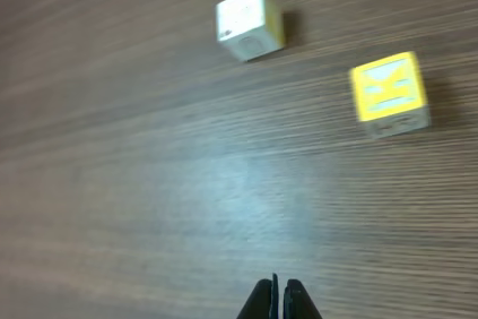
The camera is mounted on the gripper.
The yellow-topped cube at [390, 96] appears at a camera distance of 17.5 cm.
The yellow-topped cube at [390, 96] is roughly 3.3 cm across.
